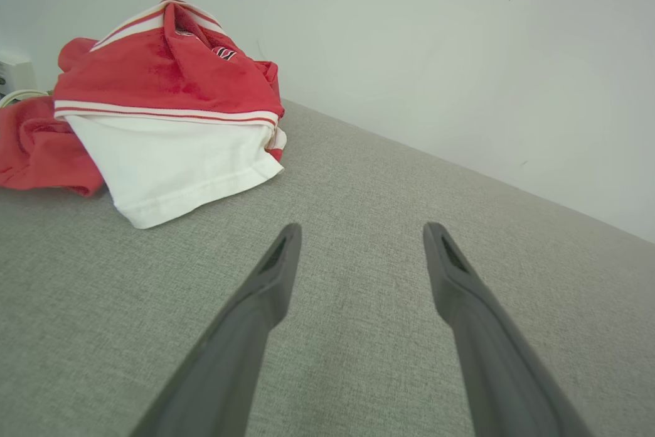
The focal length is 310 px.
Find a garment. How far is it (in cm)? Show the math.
Position in the image: (167, 100)
Edge pixels: (86, 147), (274, 64)
Size in pixels = √((274 − 86)² + (147 − 64)²) = 206 px
Real size ≈ 18.2 cm
Depth = focal length × real size / size in pixels = 310 × 18.2 / 206 = 27.4 cm
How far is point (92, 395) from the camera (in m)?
0.134
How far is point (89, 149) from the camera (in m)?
0.204
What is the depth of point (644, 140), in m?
0.543
